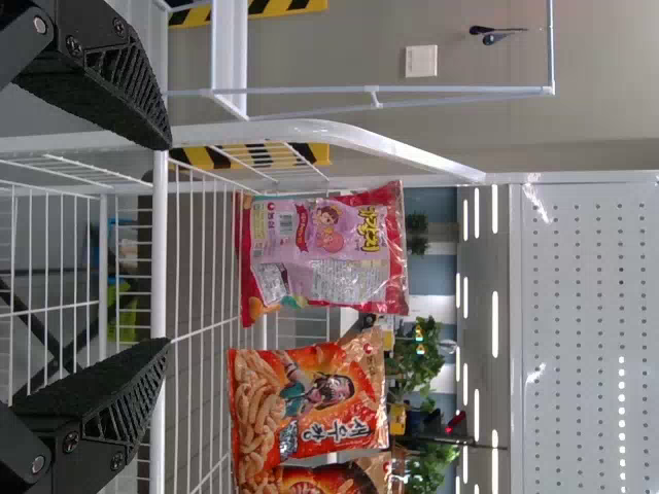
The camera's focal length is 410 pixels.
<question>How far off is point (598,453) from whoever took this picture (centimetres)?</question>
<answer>50.2 centimetres</answer>
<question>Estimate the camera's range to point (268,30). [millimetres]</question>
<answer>1694 millimetres</answer>
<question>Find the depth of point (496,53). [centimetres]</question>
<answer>148.6 centimetres</answer>
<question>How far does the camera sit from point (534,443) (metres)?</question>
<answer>0.516 metres</answer>
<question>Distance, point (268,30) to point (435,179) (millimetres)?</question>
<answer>1456 millimetres</answer>
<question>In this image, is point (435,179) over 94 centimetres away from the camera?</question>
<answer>no</answer>
